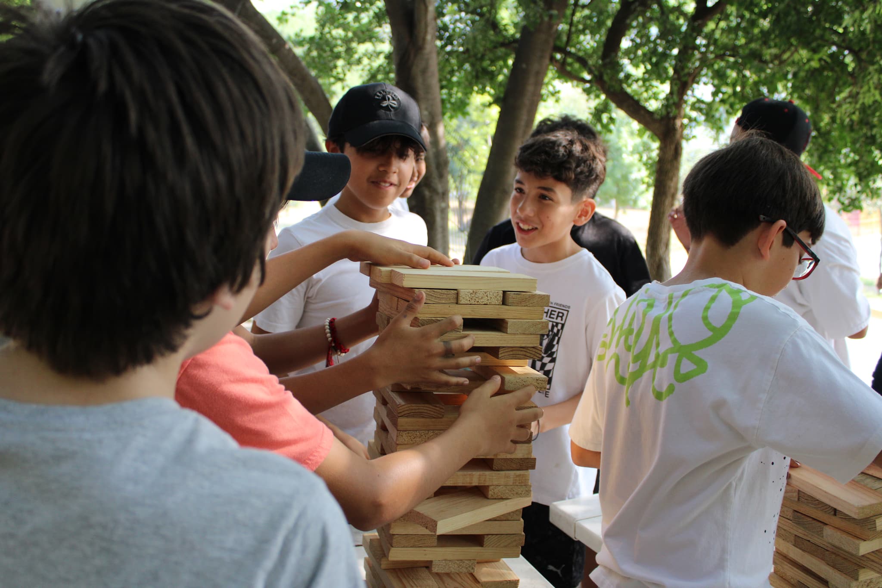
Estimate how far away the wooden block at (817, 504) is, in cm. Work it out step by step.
Opposite edges: (797, 495), (836, 512)
Actual size ≈ 13.4 cm
Size in pixels = √((836 − 797)² + (512 − 495)²) = 43 px
Focal length ≈ 670 px
Distance = focal length × actual size / size in pixels = 670 × 13.4 / 43 = 208.8 cm
